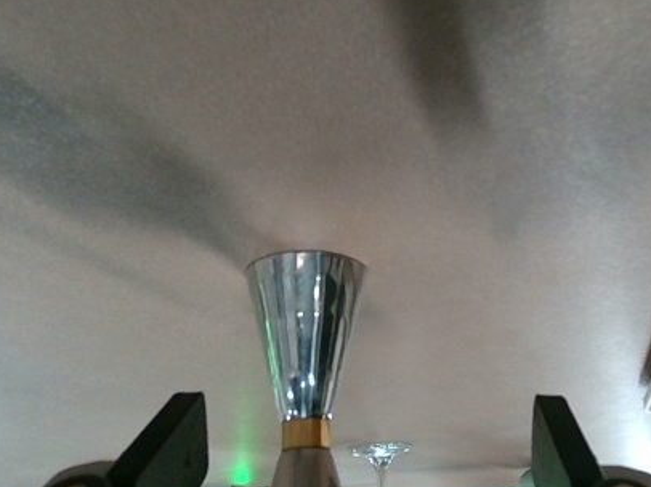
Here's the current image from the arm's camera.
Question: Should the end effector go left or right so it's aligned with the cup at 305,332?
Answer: Left.

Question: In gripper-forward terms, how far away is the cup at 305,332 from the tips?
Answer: 0.031m.

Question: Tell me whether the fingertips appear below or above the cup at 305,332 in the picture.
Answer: Below.

